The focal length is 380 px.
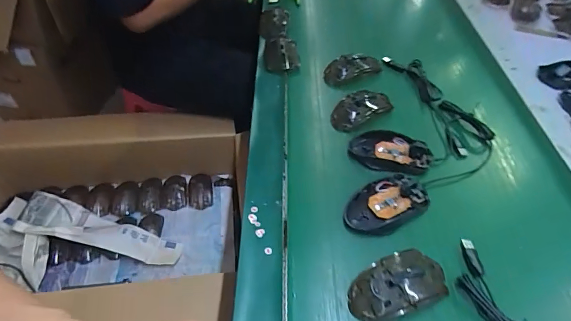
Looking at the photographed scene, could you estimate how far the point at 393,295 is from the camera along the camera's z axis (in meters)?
0.384

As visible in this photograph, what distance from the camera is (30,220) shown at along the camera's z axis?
81.6 cm

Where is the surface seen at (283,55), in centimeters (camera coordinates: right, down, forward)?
(-0.4, -19.0, 69.0)

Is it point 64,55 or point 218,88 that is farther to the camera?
point 64,55

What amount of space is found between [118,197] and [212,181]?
0.235m

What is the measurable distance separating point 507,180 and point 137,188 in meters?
0.822

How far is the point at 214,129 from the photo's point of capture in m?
0.952

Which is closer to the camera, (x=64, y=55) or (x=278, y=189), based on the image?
(x=278, y=189)

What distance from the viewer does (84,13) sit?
1.209 meters

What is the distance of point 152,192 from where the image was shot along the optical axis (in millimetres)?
968

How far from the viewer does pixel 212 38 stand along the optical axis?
41.92 inches

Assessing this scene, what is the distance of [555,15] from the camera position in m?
0.840

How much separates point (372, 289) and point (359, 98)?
1.006 feet

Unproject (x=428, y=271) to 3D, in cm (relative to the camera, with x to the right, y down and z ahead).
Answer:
(15.4, 11.9, 41.1)

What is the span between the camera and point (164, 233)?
0.904m

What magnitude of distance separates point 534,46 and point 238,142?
673 millimetres

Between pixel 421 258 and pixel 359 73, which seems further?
pixel 359 73

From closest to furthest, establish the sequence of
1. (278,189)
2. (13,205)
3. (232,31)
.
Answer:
(278,189) → (13,205) → (232,31)

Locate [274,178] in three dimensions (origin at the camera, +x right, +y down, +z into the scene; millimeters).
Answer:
(-14, 24, 512)

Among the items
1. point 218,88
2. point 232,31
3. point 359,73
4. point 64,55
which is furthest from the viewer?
point 64,55

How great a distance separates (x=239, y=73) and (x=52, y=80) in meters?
0.767

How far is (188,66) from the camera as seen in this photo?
1158 millimetres

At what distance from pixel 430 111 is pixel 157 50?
0.876 metres
